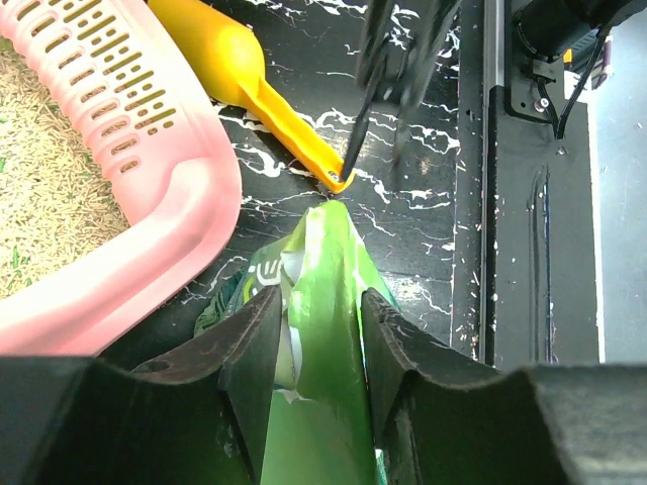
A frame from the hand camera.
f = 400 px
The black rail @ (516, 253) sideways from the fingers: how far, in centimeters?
right by 18.8 cm
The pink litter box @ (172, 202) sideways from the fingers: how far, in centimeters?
left by 8.0 cm
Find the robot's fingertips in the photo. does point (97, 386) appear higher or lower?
lower
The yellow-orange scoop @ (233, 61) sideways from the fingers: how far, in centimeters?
left by 7.1 cm
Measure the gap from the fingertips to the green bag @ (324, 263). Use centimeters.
approximately 2.0 cm
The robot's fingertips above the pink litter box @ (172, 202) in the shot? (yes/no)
no
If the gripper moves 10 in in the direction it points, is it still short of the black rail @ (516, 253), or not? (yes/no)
no
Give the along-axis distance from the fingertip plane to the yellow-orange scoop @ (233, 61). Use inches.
approximately 8.8 in
